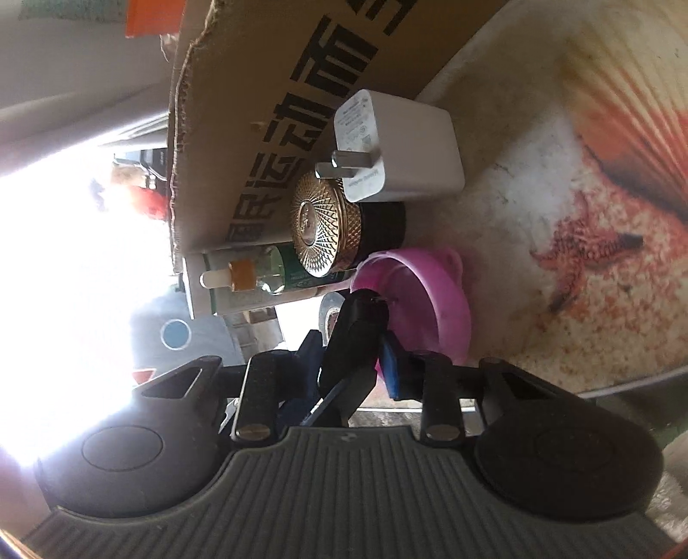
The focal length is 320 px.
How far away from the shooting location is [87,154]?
101.3cm

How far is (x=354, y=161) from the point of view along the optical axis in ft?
0.373

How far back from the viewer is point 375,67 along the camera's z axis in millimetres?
123

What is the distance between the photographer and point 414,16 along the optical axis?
0.098m

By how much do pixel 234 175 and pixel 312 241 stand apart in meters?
0.058

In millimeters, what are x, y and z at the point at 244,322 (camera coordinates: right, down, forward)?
(-786, 449, 2339)

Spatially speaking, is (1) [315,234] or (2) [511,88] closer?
(2) [511,88]

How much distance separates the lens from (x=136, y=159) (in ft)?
6.025

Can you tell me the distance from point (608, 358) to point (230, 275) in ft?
0.676

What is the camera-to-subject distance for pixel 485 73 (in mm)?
116

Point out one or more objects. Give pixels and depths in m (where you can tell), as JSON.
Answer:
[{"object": "white charger", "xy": [399, 146], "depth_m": 0.117}, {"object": "pink bowl", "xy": [429, 300]}]

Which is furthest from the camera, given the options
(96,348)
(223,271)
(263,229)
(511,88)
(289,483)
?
(96,348)

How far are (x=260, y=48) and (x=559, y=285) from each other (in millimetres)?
143

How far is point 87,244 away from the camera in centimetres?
181.9

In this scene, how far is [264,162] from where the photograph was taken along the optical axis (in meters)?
0.167

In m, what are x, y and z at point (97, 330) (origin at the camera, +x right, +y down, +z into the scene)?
(-1.794, 0.482, 1.753)

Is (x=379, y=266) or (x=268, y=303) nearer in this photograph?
(x=379, y=266)

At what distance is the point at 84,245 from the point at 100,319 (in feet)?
1.877
